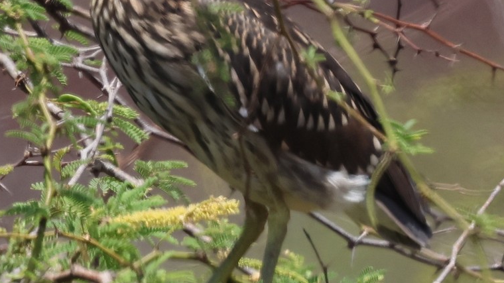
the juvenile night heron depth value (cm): 101.3
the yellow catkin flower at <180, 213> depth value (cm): 86.8
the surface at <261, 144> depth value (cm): 105.0
